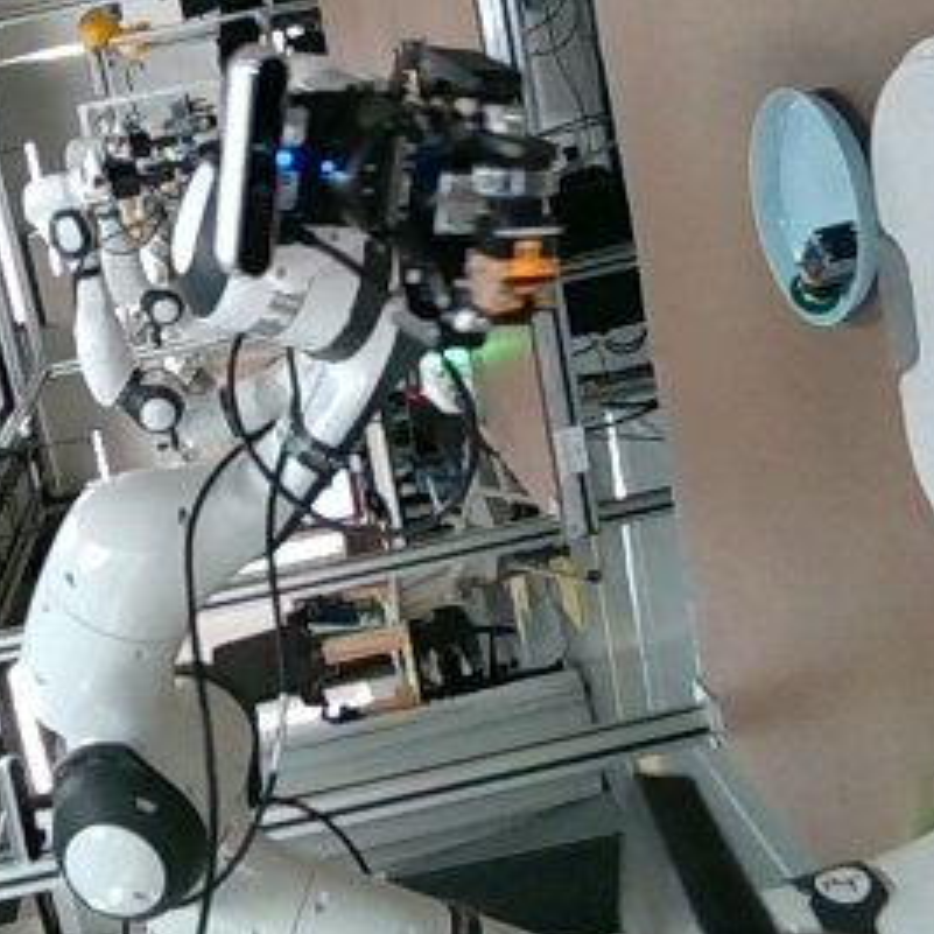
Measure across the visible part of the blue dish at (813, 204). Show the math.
Real size ~ 18.4 cm
Edge pixels: (791, 90), (839, 323)
Size in pixels = sqrt((839 - 791)**2 + (323 - 90)**2) = 238 px
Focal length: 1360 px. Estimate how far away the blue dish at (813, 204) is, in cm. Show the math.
Depth = focal length * real size / size in pixels = 1360 * 18.4 / 238 = 105.1 cm
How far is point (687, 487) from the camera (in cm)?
157.4
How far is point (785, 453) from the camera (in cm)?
124.8
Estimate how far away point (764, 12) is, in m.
1.103
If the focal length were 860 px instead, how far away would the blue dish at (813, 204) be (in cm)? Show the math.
Depth = focal length * real size / size in pixels = 860 * 18.4 / 238 = 66.5 cm
